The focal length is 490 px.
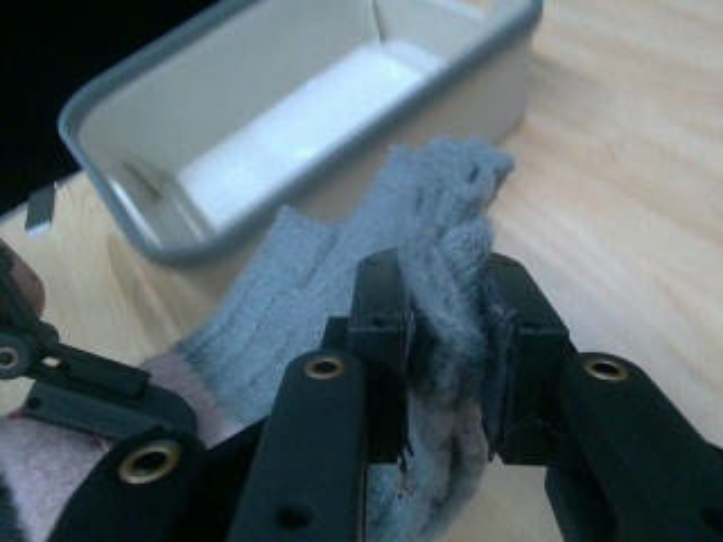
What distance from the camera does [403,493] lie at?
0.090 meters

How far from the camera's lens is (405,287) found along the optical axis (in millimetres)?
97

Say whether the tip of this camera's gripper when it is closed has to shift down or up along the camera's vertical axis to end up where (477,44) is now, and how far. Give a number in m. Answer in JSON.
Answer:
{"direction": "up", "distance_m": 0.125}

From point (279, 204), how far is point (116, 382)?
137mm

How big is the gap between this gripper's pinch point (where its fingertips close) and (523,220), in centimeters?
20.1

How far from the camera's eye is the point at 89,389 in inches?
3.96

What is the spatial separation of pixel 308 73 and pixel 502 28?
202 mm

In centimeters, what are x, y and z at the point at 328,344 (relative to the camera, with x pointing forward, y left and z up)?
(8.4, 0.5, -1.2)

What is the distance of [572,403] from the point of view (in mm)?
65

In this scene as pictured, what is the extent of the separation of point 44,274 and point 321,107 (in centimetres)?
24.3

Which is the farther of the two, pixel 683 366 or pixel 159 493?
pixel 683 366

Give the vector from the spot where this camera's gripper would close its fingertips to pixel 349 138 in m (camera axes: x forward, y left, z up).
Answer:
(0.124, 0.021, 0.070)

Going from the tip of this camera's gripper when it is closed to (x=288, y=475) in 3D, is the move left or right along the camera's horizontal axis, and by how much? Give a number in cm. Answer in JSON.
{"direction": "left", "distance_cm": 2.3}

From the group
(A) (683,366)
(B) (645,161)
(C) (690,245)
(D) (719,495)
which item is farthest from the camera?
(B) (645,161)

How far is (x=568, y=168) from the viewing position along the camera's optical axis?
0.304 meters

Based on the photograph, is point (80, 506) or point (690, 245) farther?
point (690, 245)

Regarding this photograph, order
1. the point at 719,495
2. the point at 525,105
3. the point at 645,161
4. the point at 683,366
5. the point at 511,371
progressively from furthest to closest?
the point at 525,105 > the point at 645,161 > the point at 683,366 > the point at 511,371 > the point at 719,495

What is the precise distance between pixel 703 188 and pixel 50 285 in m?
0.432

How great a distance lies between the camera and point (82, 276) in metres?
0.359

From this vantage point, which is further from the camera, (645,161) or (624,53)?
(624,53)

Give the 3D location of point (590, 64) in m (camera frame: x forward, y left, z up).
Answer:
(0.351, -0.169, 0.153)

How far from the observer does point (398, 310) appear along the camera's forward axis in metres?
0.080

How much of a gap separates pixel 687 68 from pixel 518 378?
35.7 cm

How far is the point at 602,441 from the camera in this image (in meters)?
0.056

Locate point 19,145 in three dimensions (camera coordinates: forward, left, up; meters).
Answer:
(0.775, 0.522, 0.192)

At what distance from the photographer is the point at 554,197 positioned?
0.294m

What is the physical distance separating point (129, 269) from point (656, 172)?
0.350 m
